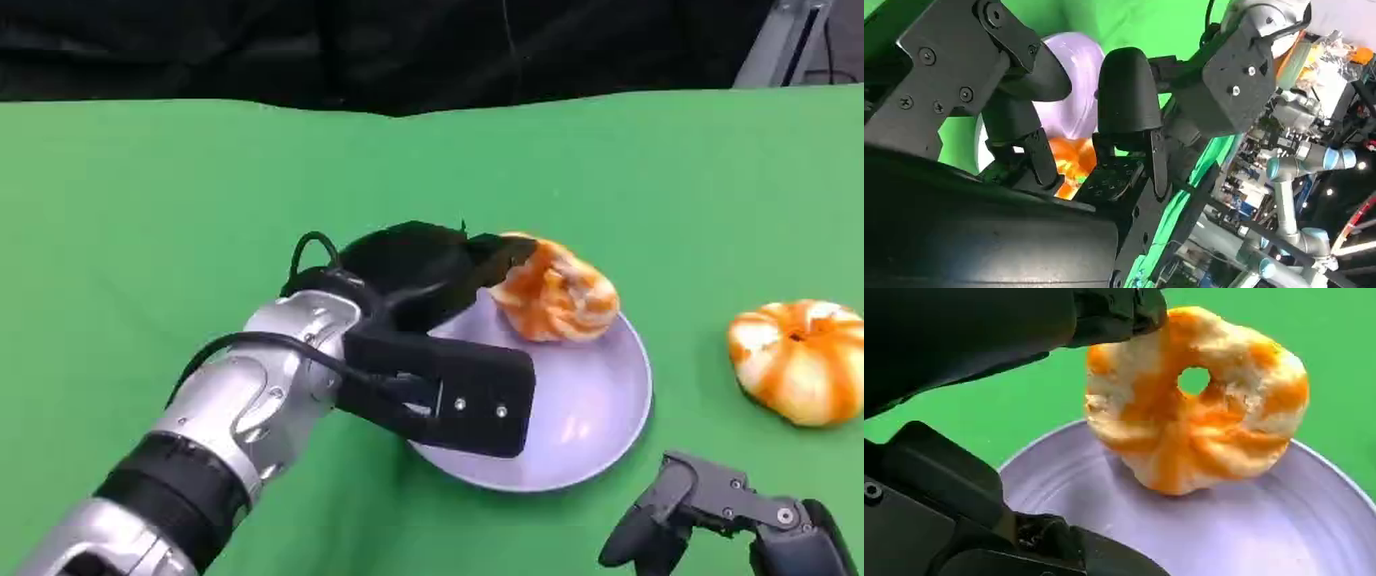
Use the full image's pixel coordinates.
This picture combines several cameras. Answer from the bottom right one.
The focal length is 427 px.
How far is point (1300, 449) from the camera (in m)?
0.222
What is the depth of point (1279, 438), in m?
0.179
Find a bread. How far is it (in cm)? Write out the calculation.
Position in the image: (1197, 403)
Edges: (1088, 424), (1305, 368)
Apparent span = sqrt((1305 - 1088)^2 + (424 - 368)^2) = 224 px
Actual span: about 9.6 cm
Distance = focal length * actual span / apparent span = 427 * 9.6 / 224 = 18.3 cm
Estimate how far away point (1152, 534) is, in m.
0.221
